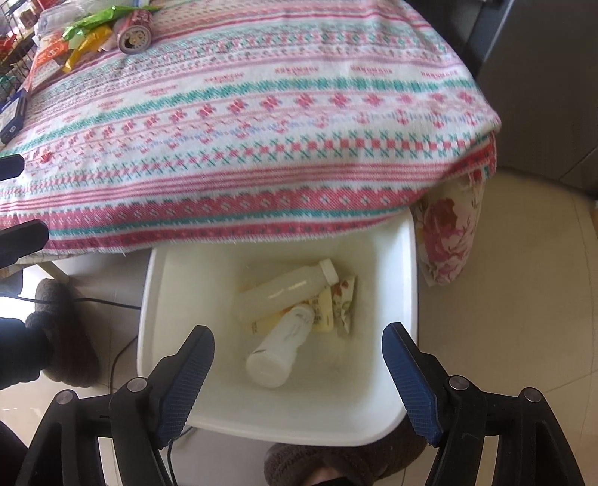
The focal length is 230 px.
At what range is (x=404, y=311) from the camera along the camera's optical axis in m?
0.204

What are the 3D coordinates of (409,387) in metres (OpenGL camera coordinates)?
(0.043, -0.052, -0.077)

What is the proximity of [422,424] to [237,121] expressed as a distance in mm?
227

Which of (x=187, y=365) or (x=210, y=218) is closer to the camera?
(x=187, y=365)

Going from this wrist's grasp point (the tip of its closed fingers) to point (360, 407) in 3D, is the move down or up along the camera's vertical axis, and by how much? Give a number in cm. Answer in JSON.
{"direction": "down", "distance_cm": 12.1}

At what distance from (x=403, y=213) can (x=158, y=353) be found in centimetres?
26.5

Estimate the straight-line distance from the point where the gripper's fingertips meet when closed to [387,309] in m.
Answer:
0.148

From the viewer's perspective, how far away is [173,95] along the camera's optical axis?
19.6 cm

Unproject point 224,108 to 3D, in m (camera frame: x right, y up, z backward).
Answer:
(-0.063, 0.123, -0.191)

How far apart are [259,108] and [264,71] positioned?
0.054m

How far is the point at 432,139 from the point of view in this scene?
176mm

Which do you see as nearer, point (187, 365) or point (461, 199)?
point (187, 365)

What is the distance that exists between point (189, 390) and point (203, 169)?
0.158 meters

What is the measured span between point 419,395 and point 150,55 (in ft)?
1.364

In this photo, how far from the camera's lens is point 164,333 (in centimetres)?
19.9

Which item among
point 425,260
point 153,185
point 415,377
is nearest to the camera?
point 415,377

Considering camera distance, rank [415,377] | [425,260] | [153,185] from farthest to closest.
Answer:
1. [425,260]
2. [153,185]
3. [415,377]

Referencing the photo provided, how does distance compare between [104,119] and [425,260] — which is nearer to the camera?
[104,119]

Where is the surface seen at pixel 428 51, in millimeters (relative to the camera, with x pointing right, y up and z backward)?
(156, 231, -195)

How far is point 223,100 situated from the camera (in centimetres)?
19.3

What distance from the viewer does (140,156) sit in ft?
0.598

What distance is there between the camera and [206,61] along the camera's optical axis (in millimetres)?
205

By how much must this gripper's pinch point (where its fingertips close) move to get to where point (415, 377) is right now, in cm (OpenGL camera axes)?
(4.1, -0.9, 5.7)

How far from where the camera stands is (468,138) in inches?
6.54

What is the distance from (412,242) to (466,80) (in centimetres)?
18.4

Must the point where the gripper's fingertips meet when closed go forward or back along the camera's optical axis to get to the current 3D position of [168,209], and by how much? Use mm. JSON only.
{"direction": "forward", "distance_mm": 54}

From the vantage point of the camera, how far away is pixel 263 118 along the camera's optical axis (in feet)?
0.614
